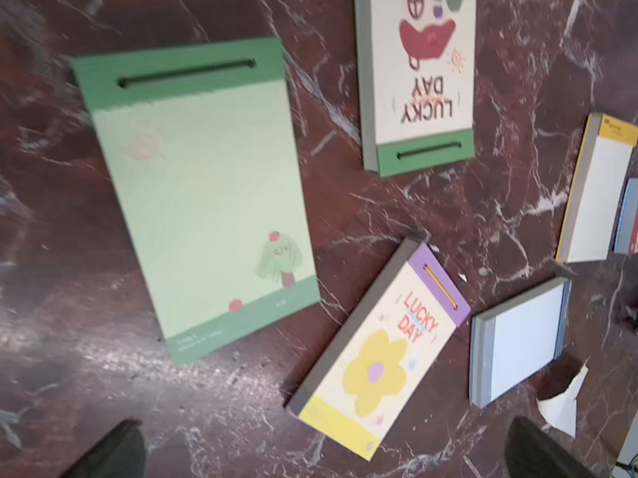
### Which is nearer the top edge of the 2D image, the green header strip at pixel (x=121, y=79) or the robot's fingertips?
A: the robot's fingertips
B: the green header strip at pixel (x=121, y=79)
B

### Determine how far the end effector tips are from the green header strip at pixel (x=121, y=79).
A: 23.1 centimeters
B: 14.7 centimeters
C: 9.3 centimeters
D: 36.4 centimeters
B

